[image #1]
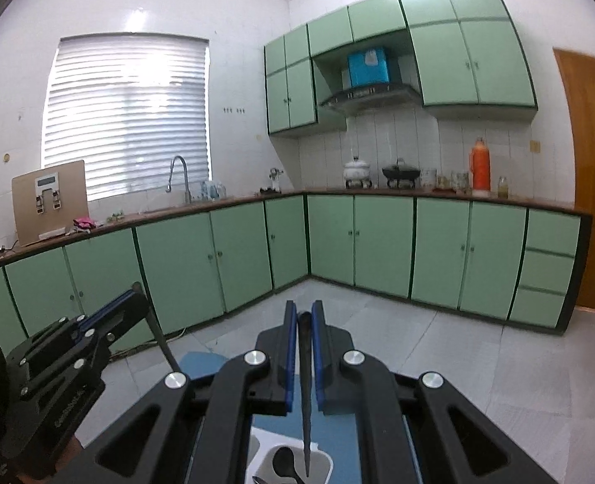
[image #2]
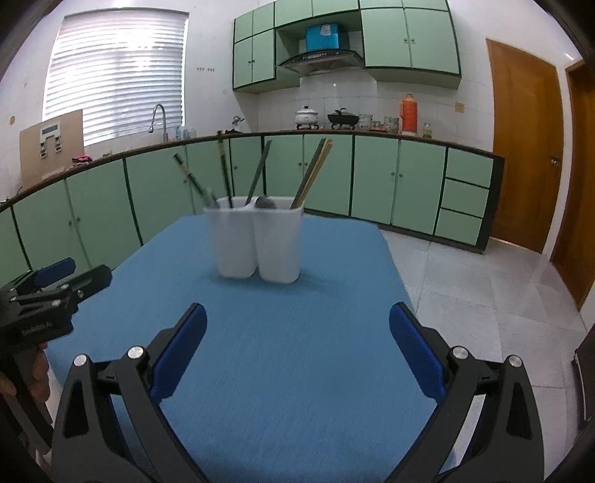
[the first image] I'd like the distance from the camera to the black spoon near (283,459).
Approximately 0.6 feet.

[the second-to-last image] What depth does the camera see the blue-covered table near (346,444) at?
The depth is 1.0 feet.

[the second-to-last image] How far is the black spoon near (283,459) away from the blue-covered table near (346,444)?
The distance is about 0.5 feet.

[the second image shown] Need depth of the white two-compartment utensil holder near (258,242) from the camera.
It's about 1.1 feet away.

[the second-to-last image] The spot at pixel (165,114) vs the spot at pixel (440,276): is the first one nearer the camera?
nope

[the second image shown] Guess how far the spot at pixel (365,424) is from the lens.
0.5 feet or so.

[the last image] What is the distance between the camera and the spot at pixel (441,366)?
About 0.2 feet from the camera.

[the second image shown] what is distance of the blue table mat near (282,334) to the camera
0.9 feet.

